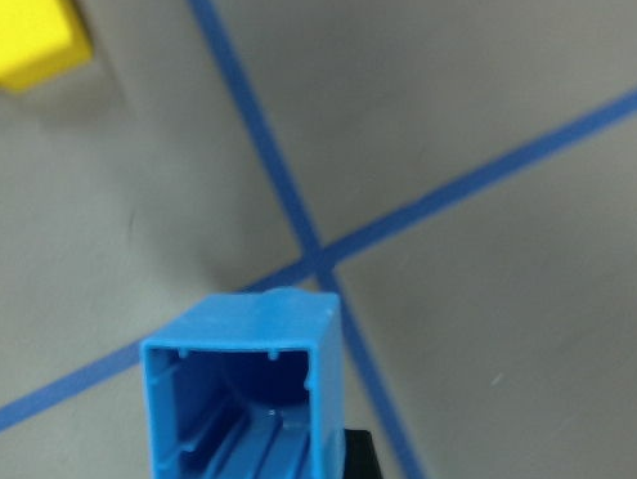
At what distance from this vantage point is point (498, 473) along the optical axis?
297mm

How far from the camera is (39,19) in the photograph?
0.223 metres

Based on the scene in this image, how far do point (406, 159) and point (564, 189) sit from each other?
0.077 meters

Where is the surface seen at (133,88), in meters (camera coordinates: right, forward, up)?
(-0.082, 0.262, 0.067)

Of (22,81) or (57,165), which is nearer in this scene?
(22,81)

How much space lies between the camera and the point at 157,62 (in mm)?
263

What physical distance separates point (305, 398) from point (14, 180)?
17.4 cm

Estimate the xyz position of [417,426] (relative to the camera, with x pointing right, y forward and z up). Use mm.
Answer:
(48, 290, -91)

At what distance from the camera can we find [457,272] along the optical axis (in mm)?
286

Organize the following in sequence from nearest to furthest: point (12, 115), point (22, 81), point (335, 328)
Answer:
point (335, 328) → point (22, 81) → point (12, 115)

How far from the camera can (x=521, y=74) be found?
283mm

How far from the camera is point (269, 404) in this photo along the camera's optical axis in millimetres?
182

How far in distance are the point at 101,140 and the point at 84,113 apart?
0.014 meters

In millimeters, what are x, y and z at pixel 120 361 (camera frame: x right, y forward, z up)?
(-92, 271, -56)

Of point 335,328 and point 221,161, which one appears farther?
point 221,161

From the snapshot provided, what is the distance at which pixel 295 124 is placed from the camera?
272 millimetres

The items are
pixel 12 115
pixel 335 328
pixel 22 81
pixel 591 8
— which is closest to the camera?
pixel 335 328

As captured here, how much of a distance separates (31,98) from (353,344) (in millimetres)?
183

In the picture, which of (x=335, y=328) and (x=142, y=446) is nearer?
(x=335, y=328)

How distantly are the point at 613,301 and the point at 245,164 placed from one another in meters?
0.189

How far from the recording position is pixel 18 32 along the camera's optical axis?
22.3cm

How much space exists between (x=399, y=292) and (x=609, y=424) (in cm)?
12.6

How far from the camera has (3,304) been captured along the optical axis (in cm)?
26.3
